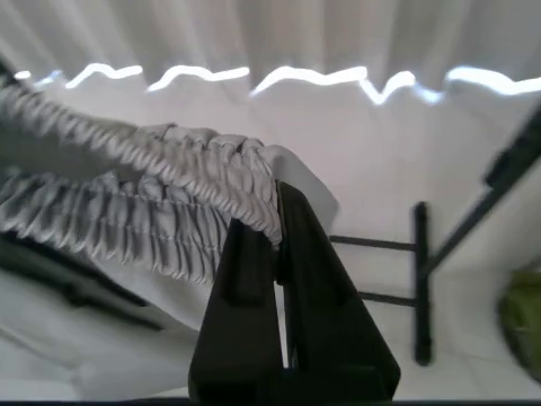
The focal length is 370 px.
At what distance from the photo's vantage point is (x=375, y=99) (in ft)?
3.947

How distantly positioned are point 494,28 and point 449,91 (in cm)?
21.2

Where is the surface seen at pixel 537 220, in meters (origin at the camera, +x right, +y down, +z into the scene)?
(0.680, 0.045, 0.983)

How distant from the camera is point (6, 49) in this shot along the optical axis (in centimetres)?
131.6

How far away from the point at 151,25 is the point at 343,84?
674mm

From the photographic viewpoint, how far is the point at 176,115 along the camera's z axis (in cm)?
127.7

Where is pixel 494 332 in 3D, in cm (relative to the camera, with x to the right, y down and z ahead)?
(50.6, 29.4, 86.4)

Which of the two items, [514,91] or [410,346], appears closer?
[410,346]

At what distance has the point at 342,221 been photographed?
1.015 metres

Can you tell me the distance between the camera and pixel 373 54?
113.3cm

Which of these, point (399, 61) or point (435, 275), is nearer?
point (435, 275)

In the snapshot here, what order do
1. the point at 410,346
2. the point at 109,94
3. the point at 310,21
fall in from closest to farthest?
the point at 410,346 < the point at 310,21 < the point at 109,94

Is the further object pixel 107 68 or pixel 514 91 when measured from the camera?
pixel 107 68

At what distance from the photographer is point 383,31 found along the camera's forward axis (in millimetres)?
1041

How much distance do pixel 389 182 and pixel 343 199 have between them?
0.142 m

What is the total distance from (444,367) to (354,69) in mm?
899

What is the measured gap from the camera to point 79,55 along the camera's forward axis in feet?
4.477

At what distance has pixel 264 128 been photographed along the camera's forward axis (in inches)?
47.48

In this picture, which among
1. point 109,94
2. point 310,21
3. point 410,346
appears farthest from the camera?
point 109,94

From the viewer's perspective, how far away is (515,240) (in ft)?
3.163

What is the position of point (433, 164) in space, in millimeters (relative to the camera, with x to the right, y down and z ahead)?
(462, -111, 1077)

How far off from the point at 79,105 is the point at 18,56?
0.324 metres

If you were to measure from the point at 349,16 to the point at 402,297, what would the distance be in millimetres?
784
